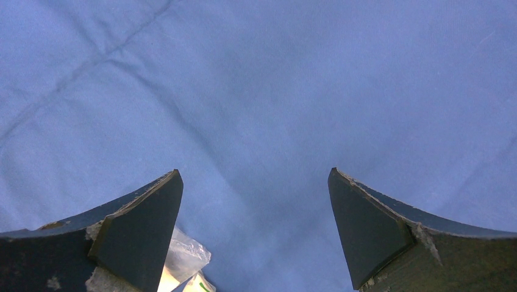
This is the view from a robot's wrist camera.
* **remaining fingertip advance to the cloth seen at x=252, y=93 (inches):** 4.5
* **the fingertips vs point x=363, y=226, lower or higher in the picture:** higher
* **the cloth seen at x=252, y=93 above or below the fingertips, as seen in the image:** above
